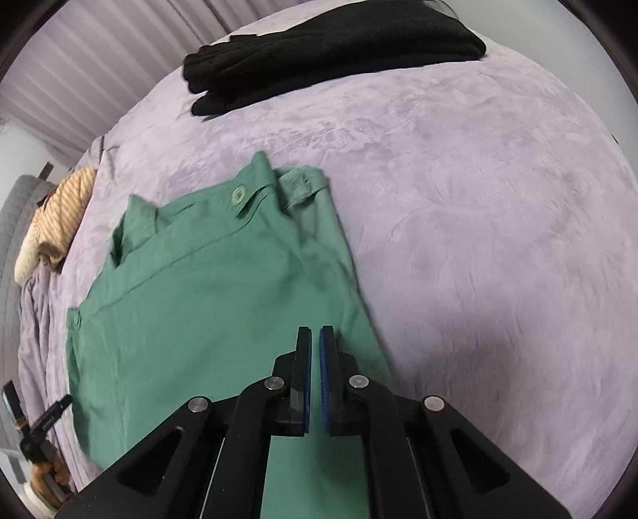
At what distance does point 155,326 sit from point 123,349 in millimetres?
71

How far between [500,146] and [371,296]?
15.6 cm

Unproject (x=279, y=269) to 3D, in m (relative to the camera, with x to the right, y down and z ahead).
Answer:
(-0.024, -0.002, 0.169)

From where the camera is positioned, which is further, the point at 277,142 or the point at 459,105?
the point at 277,142

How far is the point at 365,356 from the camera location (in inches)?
5.27

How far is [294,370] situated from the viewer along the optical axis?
87mm

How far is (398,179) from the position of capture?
166mm

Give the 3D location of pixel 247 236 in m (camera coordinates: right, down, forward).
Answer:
(-0.051, -0.028, 0.184)

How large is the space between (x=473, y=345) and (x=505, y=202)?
0.096 m

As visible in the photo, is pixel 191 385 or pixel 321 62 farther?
pixel 321 62

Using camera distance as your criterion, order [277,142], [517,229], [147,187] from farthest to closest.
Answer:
[147,187] → [277,142] → [517,229]

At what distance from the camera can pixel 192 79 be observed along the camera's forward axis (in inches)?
9.20

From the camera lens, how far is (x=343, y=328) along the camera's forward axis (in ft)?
0.470

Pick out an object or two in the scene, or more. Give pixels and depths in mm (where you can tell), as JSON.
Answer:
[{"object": "green garment", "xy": [207, 315], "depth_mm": 176}, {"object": "folded black garment", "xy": [330, 52]}]

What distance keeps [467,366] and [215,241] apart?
20.6 cm

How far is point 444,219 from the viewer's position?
0.474 feet

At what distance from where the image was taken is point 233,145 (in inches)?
9.40

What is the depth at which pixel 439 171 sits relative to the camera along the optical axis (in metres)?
0.151
